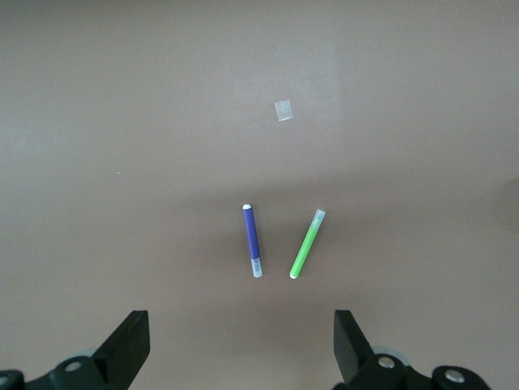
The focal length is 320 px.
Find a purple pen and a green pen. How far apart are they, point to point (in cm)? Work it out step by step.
Purple pen: at (252, 240), depth ~ 55.3 cm
Green pen: at (308, 243), depth ~ 54.6 cm
Difference across the image ~ 9.7 cm
Depth difference = 55.3 - 54.6 = 0.7 cm
Total distance = sqrt(difference across the image**2 + depth difference**2) = sqrt(9.7**2 + 0.7**2) = 9.7 cm
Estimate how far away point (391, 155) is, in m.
0.517
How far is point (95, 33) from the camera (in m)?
0.504
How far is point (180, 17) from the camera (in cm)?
49.2
